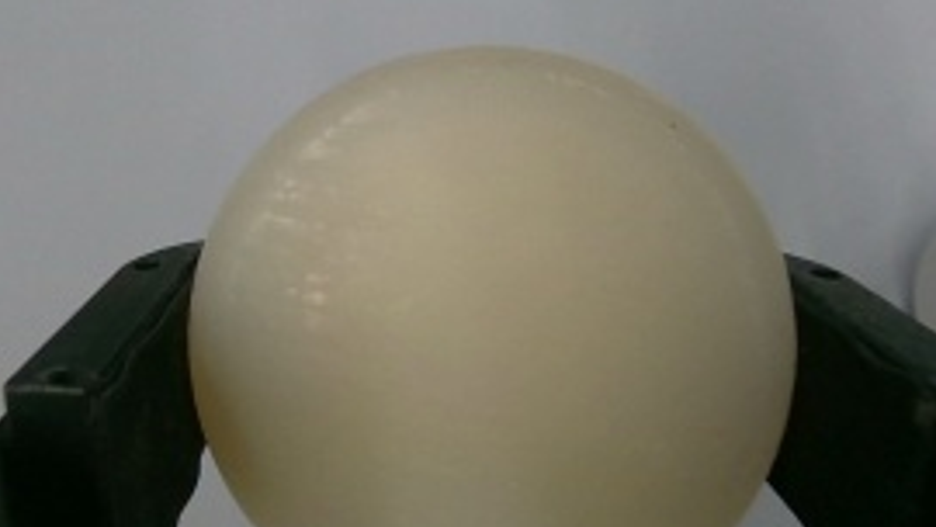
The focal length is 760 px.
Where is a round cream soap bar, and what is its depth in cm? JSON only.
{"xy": [494, 344], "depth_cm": 7.0}
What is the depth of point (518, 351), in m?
0.070
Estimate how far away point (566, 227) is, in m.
0.070
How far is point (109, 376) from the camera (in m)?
0.066
